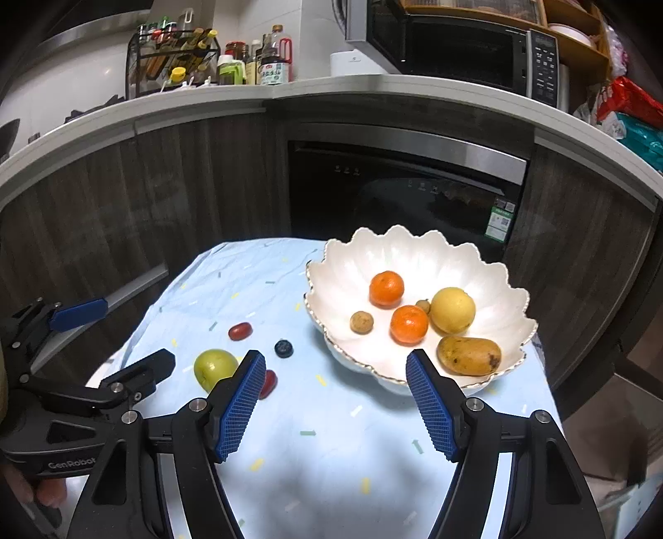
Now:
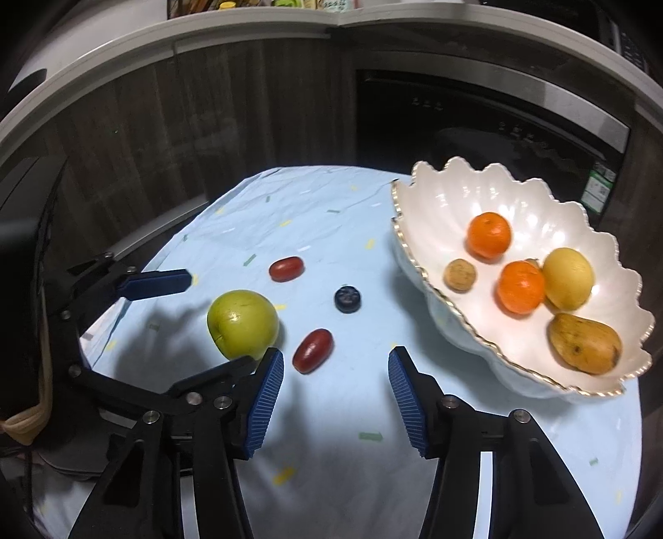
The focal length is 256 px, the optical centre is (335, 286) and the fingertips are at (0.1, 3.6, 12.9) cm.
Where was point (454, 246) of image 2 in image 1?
[361, 299]
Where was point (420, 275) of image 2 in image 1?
[322, 329]
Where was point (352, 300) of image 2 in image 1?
[286, 349]
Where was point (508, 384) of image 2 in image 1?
[395, 392]
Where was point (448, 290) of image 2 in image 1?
[352, 334]
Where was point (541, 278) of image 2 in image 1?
[424, 315]
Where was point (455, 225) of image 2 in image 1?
[362, 283]
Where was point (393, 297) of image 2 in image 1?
[315, 344]
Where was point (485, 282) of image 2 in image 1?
[383, 323]
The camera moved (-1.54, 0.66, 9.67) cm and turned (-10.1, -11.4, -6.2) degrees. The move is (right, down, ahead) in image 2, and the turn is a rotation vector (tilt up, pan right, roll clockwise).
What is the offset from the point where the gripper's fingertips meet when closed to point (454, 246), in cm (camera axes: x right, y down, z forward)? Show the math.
Match in image 1: (361, 299)
Lens distortion: too large to triangulate
Estimated depth ~ 23.3 cm
Right of the camera ~ 11.8 cm
Down from the camera ~ -4.0 cm
From the fingertips = (right, down, depth) - fingertips = (11.8, -4.0, 23.3) - (0.1, 3.6, 12.9) = (11.7, -7.6, 10.4) cm
Between the fingers? no
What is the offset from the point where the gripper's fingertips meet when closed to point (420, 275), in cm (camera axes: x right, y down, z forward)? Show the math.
Match in image 1: (322, 329)
Lens distortion: too large to triangulate
Estimated depth ~ 14.2 cm
Right of the camera ~ 4.9 cm
Down from the camera ~ -0.7 cm
From the fingertips = (right, down, depth) - fingertips = (4.9, -0.7, 14.2) - (0.1, 3.6, 12.9) = (4.8, -4.3, 1.3) cm
Between the fingers? no
